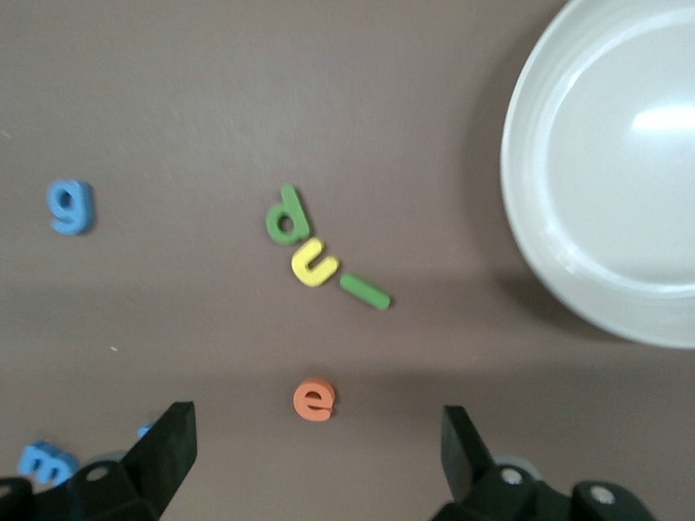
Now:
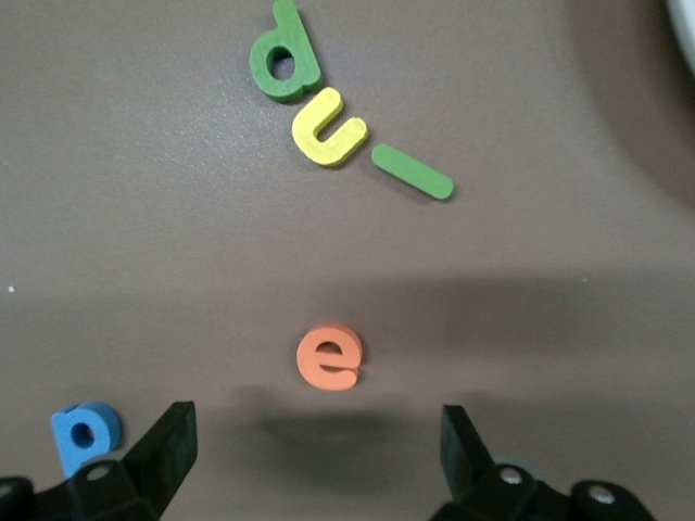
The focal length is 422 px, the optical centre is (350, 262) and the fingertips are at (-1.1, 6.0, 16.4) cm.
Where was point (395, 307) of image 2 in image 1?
[356, 371]
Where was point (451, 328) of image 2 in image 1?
[393, 387]
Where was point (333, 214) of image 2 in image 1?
[316, 315]
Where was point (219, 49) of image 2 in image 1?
[247, 212]
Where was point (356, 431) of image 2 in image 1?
[330, 446]
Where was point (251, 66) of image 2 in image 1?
[267, 225]
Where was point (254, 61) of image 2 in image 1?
[269, 222]
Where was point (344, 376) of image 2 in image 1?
[322, 412]
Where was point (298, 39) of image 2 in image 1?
[295, 209]
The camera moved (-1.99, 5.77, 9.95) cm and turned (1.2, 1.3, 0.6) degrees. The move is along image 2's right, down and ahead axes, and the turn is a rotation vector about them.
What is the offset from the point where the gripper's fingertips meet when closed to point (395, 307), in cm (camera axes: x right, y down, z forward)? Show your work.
Same point in image 1: (356, 371)
Lens distortion: small
With the camera's turn undone = (356, 371) rotated by (-1.2, -1.3, -0.6) degrees = (348, 380)
Shift in y = 380 − 307 = 73 px
Pixels from centre = 380 − 262 = 118 px
Depth = (focal length × move down − pixels from centre × move ahead) ÷ shift = (422 × 5.77 − 118 × 9.95) ÷ 73 = (2434.94 − 1174.1) ÷ 73 = 1260.84 ÷ 73 = 17.3 cm
Right of the camera = (x − centre x) × depth ÷ focal length = (395 − 350) × 17.3 ÷ 422 = 1.8 cm
Down from the camera = (y − centre y) × depth ÷ focal length = (307 − 262) × 17.3 ÷ 422 = 1.8 cm
From the fingertips = (right, down, depth) − fingertips = (1.8, 1.8, 17.3) − (-1.1, 6.0, 16.4) = (2.9, -4.2, 0.9) cm
Between the fingers? no
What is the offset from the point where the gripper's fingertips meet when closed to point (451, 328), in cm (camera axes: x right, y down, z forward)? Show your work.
Same point in image 1: (393, 387)
Lens distortion: small
With the camera's turn undone = (393, 387) rotated by (-1.2, -1.3, -0.6) degrees = (385, 396)
Shift in y = 396 − 328 = 68 px
Pixels from centre = 396 − 262 = 134 px
Depth = (focal length × move down − pixels from centre × move ahead) ÷ shift = (422 × 5.77 − 134 × 9.95) ÷ 68 = (2434.94 − 1333.3) ÷ 68 = 1101.64 ÷ 68 = 16.2 cm
Right of the camera = (x − centre x) × depth ÷ focal length = (451 − 350) × 16.2 ÷ 422 = 3.9 cm
Down from the camera = (y − centre y) × depth ÷ focal length = (328 − 262) × 16.2 ÷ 422 = 2.5 cm
From the fingertips = (right, down, depth) − fingertips = (3.9, 2.5, 16.2) − (-1.1, 6.0, 16.4) = (5.0, -3.5, -0.2) cm
Between the fingers? no
